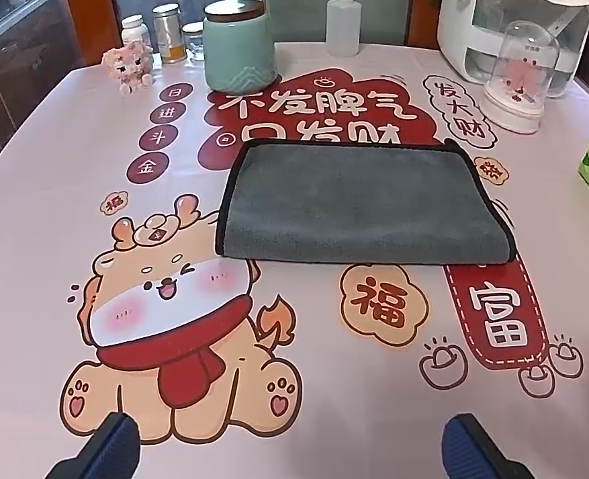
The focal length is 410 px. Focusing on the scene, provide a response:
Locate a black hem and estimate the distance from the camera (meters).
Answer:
(498, 218), 0.406 meters

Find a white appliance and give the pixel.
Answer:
(510,12)

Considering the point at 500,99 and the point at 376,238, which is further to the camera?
the point at 500,99

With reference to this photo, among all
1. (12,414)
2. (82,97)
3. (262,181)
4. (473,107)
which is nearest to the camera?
(12,414)

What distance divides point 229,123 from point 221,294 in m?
0.29

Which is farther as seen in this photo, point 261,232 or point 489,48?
point 489,48

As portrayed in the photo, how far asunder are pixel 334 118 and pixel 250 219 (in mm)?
248

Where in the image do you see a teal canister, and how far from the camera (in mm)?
(238, 46), 553 mm

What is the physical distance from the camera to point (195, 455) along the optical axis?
27.3 centimetres

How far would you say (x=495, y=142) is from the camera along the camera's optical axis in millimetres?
545

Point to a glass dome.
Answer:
(520, 77)

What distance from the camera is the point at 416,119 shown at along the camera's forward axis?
57.3cm

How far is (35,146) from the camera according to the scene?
0.57 meters

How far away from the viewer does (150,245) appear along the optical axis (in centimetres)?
41.3

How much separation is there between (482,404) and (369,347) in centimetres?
10.9

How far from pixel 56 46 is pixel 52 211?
6.073 feet

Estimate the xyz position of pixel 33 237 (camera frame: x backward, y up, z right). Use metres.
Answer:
(-0.431, 0.014, -0.315)

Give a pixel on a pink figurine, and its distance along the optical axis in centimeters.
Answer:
(128, 66), 62.4 centimeters

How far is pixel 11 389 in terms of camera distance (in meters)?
0.30

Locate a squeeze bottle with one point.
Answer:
(342,23)

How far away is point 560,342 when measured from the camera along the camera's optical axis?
33.2 cm

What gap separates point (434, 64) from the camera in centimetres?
71.7

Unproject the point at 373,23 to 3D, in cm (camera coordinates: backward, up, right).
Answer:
(-79.1, 46.8, 16.7)
